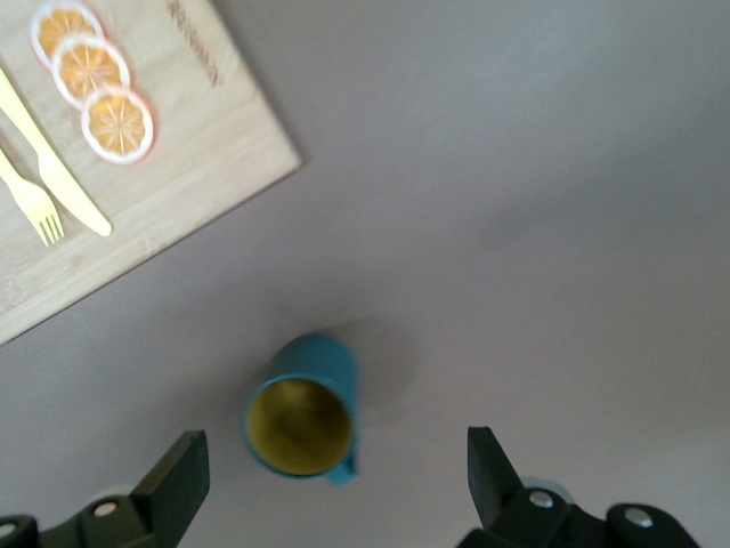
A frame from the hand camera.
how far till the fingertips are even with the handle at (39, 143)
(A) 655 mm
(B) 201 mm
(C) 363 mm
(B) 201 mm
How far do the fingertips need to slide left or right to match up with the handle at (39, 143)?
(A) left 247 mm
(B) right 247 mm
(A) left 247 mm
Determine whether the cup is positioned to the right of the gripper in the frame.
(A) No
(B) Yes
(A) No
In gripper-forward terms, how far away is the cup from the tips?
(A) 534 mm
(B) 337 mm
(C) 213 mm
(C) 213 mm
